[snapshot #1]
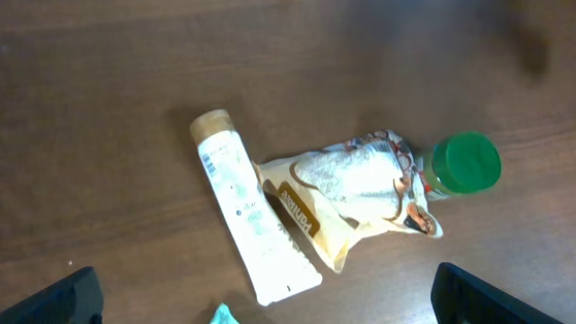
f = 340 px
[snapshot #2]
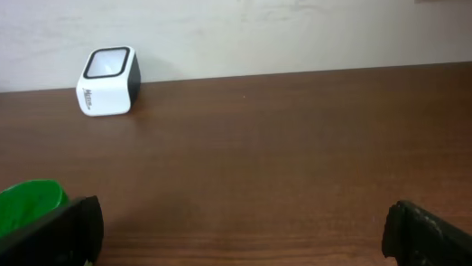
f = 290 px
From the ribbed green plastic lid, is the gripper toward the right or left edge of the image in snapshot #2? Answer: Right.
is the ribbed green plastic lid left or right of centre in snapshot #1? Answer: Right.
